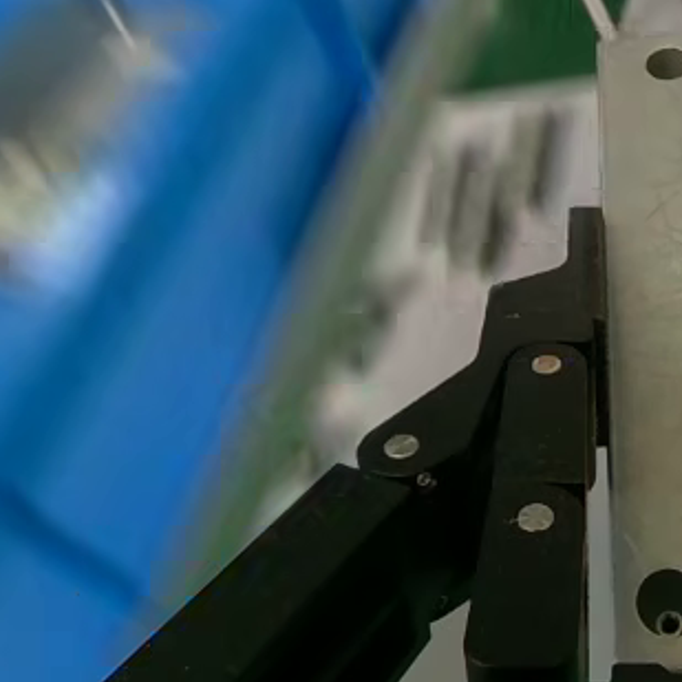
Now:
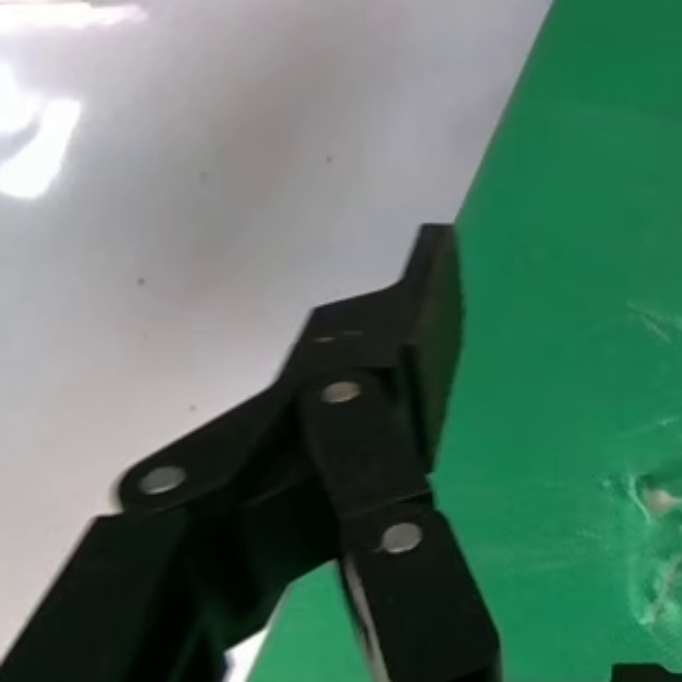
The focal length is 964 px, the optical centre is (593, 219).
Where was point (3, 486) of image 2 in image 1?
out of view
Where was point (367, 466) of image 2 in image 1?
on the gripper
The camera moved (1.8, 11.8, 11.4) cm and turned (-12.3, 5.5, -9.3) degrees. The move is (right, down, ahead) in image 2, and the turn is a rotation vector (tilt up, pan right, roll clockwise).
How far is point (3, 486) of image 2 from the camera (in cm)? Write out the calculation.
Same point in image 1: out of view, so can't triangulate
Depth by eye ≈ 38.6 cm
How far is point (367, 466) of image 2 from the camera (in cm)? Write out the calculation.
Same point in image 1: it moves with the camera, so can't triangulate
Depth by eye ≈ 10.6 cm
